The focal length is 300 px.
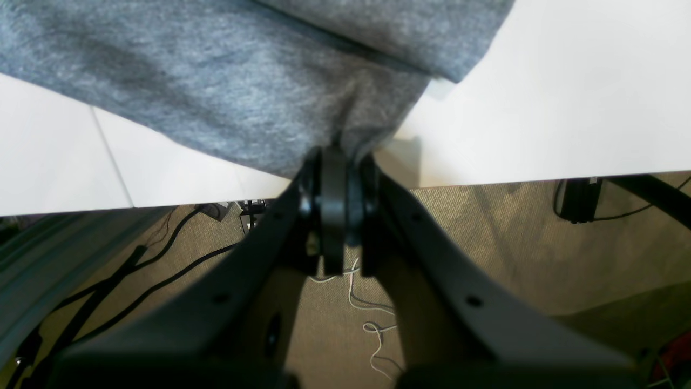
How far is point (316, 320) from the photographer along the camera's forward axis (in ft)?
3.654

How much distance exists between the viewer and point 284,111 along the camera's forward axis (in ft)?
0.357

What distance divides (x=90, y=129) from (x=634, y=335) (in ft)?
5.849

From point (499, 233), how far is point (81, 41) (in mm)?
1092

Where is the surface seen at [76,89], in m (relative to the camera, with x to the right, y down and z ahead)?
(-0.100, -0.039, 0.108)

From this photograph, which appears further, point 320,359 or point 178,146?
point 320,359

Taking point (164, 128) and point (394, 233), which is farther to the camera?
point (164, 128)

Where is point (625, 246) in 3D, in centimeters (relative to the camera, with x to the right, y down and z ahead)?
(97.6, 18.1, 102.2)

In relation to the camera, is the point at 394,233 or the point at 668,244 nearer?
the point at 394,233

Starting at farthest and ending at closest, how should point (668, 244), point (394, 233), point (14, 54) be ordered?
point (668, 244) → point (14, 54) → point (394, 233)

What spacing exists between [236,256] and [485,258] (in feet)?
3.641

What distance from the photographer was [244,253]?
0.231 ft

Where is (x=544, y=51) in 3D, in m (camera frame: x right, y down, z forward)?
(0.076, -0.055, 0.112)

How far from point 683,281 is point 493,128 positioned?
1.587 meters

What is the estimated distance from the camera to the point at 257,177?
0.437 feet

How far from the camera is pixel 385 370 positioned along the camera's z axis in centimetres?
123.3

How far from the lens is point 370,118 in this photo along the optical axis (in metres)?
0.107

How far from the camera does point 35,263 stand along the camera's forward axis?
262 mm

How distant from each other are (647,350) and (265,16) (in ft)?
6.084

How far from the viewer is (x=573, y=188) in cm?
91.3

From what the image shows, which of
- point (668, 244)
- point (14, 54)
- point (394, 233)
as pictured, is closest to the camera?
point (394, 233)

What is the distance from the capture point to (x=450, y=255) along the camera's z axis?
0.069 m

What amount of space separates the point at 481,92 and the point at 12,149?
20.2 cm
